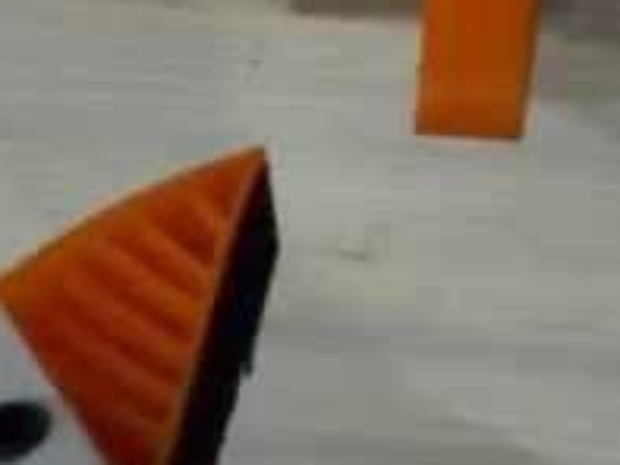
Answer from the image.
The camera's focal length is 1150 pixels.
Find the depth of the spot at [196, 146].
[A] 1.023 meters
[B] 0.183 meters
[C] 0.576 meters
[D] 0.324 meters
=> D
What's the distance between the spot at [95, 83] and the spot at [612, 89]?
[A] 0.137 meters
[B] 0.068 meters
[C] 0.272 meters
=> A
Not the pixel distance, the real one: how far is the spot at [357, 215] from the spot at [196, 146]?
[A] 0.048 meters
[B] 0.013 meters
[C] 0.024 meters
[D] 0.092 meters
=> A
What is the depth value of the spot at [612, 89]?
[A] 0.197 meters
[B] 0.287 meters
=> B
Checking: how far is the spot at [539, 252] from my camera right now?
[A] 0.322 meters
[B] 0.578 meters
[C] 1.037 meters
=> A
